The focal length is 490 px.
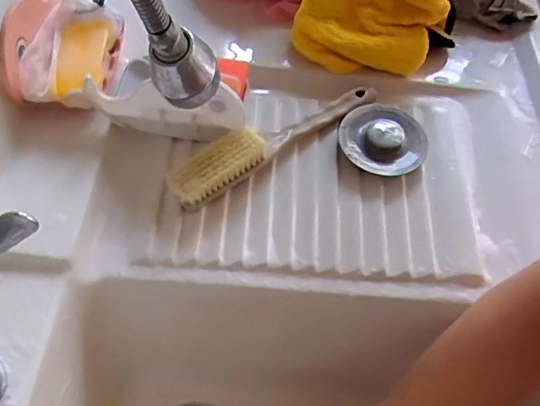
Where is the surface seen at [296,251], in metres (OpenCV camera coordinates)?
(0.023, 0.042, 0.434)

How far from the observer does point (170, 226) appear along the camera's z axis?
0.44 meters

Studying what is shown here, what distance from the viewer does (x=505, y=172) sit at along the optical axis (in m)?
0.49

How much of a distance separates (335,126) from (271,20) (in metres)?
0.16

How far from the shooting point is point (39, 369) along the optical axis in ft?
1.21

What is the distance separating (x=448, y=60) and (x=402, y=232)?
0.738 feet

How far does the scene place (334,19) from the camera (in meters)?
0.51

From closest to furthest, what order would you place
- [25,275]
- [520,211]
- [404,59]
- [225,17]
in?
1. [25,275]
2. [520,211]
3. [404,59]
4. [225,17]

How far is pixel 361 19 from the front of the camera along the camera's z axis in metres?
0.51

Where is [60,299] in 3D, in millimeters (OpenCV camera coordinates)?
(-170, 77, 395)

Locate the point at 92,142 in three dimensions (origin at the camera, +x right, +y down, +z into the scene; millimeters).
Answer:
(-170, -59, 465)

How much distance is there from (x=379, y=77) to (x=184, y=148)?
0.724 ft

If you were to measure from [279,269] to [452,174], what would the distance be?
0.19 m

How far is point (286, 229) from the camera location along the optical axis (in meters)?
0.44

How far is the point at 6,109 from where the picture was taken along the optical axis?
0.42m

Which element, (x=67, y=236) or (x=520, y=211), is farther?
(x=520, y=211)

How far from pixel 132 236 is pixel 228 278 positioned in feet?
0.31

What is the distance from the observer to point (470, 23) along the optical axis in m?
0.58

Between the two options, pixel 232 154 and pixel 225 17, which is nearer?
pixel 232 154

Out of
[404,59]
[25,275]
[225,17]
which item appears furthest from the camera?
[225,17]

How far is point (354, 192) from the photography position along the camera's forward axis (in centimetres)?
45.8

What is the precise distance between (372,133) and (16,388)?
0.37 metres

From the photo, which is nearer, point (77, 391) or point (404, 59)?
point (77, 391)
